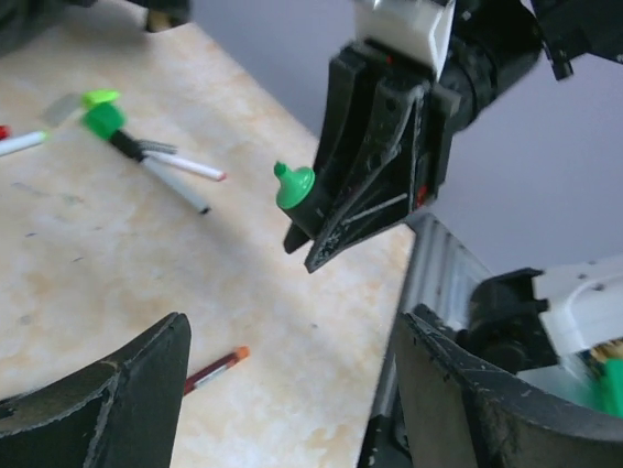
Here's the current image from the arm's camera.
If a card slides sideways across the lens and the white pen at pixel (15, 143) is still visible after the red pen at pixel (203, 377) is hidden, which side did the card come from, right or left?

Right

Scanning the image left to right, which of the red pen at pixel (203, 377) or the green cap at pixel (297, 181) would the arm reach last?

The green cap

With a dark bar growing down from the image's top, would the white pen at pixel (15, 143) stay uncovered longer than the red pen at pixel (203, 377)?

No

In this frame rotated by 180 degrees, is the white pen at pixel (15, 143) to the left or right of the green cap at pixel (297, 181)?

Right

